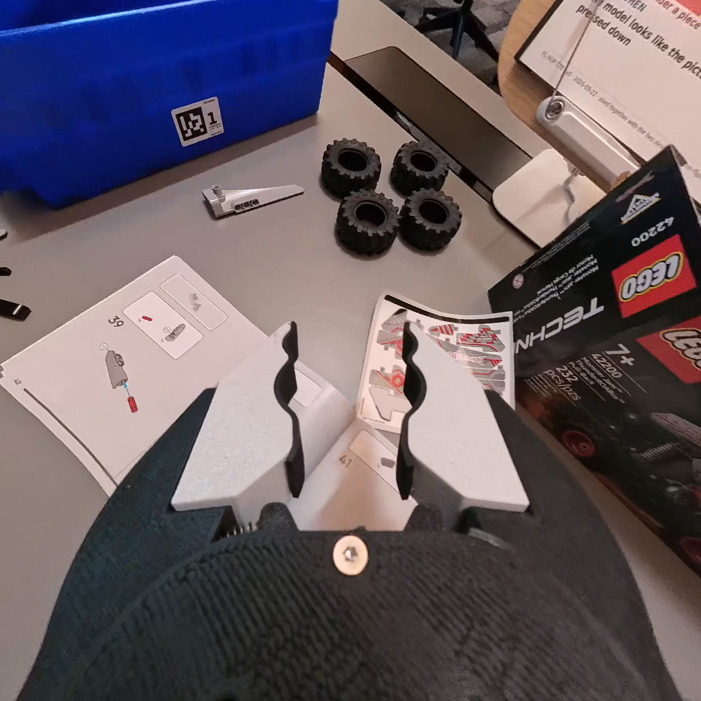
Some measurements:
What distance is point (550, 544) from the camera at, in mm? Answer: Approximately 55 mm.
Say whether point (26, 189) is located less than 450 mm from the camera that shot this. (Y/N) Answer: Y.
Nearer to camera: point (236, 40), or point (581, 660)? Answer: Point (581, 660) is the nearer one.
Checking: how far is point (581, 660) from point (550, 544), in mm? Answer: 18 mm
